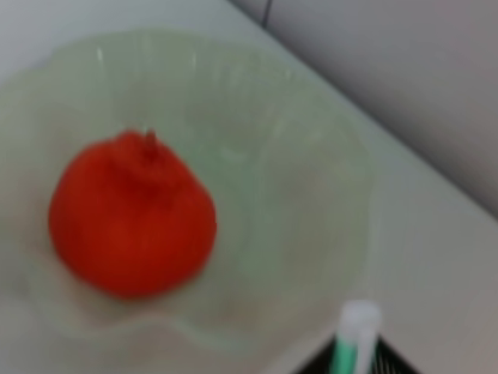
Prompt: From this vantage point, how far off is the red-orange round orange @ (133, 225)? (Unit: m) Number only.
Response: 0.353

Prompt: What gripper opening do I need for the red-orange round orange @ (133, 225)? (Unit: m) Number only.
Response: 0.085

